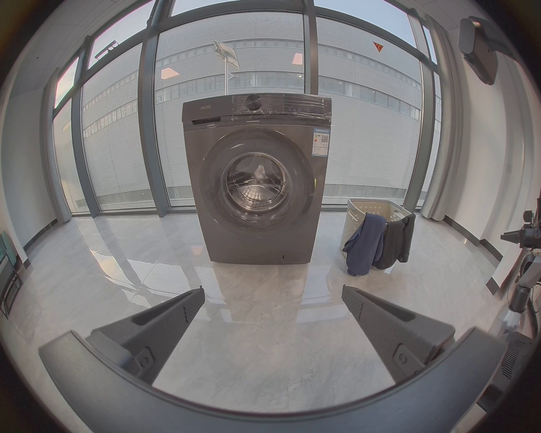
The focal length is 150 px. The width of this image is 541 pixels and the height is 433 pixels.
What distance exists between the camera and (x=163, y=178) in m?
1.315

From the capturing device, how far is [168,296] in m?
0.602

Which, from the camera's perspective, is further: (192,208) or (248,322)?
(192,208)

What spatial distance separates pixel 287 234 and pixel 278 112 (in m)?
0.534

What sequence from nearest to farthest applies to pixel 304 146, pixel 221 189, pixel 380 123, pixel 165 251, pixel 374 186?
pixel 304 146, pixel 221 189, pixel 165 251, pixel 380 123, pixel 374 186

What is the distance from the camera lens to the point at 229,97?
438 mm

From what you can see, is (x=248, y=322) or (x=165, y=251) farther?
(x=165, y=251)

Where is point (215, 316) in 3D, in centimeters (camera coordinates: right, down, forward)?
(-24.0, 44.1, 54.9)

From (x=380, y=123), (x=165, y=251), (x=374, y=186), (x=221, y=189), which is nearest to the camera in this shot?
(x=221, y=189)

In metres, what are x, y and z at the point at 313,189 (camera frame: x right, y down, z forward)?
(0.184, -0.116, 0.610)

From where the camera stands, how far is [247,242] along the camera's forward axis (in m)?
0.743

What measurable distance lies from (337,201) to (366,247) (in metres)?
0.958

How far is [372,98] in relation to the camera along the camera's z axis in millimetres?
999

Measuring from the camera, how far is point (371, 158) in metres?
1.293

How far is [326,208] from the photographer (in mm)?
1455

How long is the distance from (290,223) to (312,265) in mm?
333

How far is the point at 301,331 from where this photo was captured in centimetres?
49.8

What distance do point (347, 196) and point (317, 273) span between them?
1.070 m

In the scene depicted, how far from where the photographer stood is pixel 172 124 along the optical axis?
1.078m

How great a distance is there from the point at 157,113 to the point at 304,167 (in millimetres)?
1529

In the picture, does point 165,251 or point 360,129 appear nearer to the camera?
point 165,251

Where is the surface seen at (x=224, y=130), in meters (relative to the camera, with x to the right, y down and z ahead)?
(-0.175, -0.326, 0.497)

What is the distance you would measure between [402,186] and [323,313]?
73.47 inches
